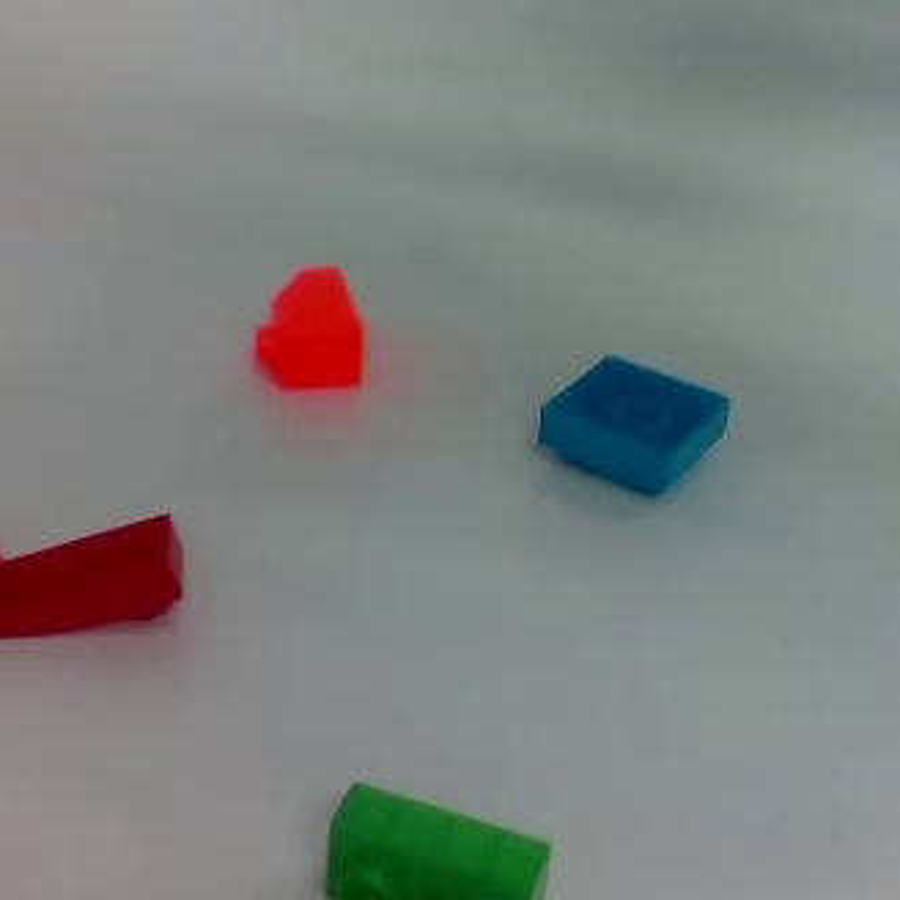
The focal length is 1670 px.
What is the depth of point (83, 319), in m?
0.40
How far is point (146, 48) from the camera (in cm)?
57.3
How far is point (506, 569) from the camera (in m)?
0.33
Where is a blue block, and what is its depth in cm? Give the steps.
Location: (637, 426)
Edge pixels: (560, 395), (703, 453)
Apparent size = √((703 − 560)² + (453 − 395)²) = 154 px
Actual size ≈ 3.3 cm
Distance = focal length × actual size ÷ apparent size = 1670 × 3.3 ÷ 154 = 35.8 cm
